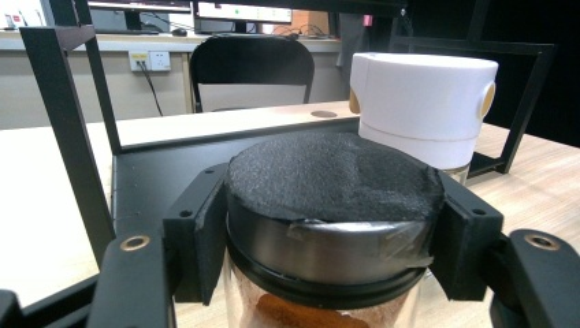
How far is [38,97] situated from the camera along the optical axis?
120.3 cm

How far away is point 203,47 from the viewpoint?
1006 mm

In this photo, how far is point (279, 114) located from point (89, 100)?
1.126 m

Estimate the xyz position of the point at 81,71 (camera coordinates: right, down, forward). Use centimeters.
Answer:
(-87.6, -39.1, 124.1)

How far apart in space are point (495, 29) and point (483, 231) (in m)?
1.379

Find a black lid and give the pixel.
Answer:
[331,179]

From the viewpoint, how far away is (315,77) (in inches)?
71.27

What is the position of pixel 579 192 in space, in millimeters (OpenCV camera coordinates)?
(307, 29, 313)

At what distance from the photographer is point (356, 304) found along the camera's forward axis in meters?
0.070

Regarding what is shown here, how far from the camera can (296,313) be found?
7.3cm

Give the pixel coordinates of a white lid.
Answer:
(426,103)

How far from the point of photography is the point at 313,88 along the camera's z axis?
1.834 metres

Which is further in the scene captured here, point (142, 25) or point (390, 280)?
point (142, 25)

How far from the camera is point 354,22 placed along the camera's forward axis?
1.518 m

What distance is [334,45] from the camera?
5.738 feet

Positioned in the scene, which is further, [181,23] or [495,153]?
[181,23]

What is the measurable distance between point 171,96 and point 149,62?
18.4 cm

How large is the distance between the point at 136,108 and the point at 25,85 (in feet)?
1.302

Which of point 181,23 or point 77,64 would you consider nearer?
point 77,64
